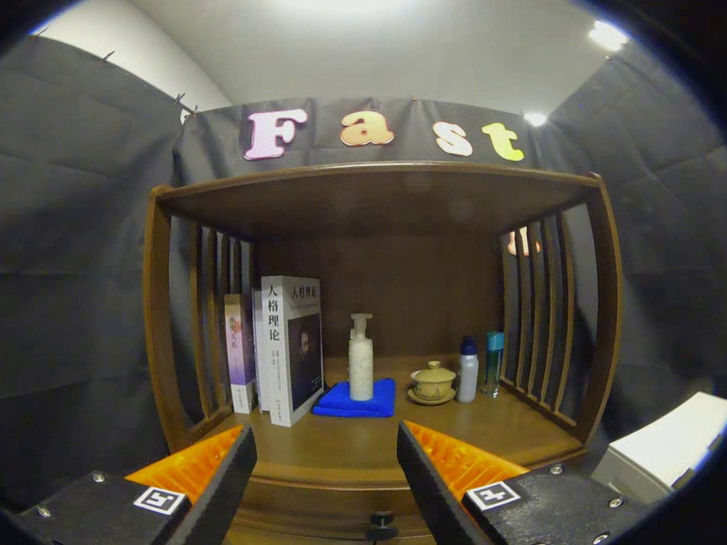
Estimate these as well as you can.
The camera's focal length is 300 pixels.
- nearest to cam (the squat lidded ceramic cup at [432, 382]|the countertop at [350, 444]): The countertop.
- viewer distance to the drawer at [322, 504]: 0.239 m.
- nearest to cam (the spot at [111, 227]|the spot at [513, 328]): The spot at [513, 328].
